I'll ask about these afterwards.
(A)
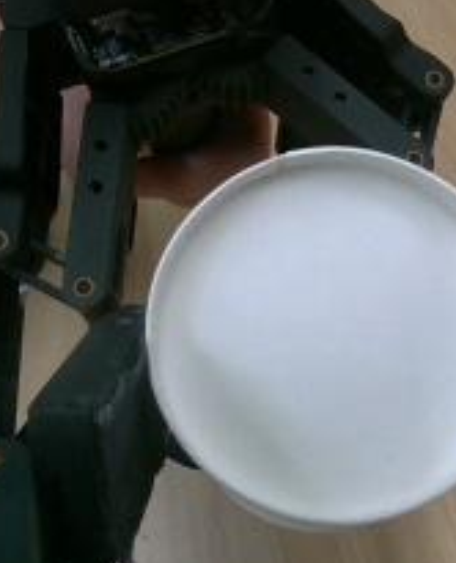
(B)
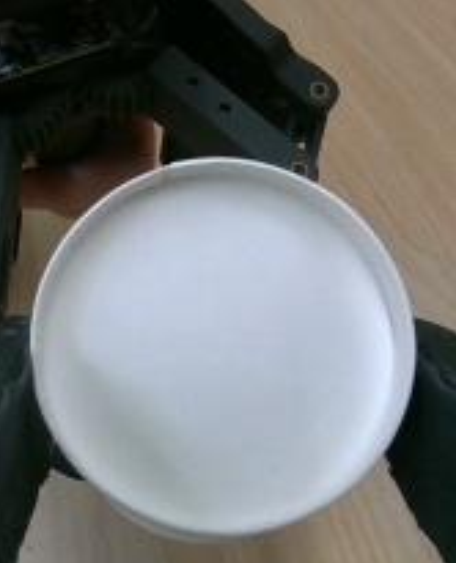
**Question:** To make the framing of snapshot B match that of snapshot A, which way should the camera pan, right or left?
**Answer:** left

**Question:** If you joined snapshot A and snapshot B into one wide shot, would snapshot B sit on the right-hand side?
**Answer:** yes

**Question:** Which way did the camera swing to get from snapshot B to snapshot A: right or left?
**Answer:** left

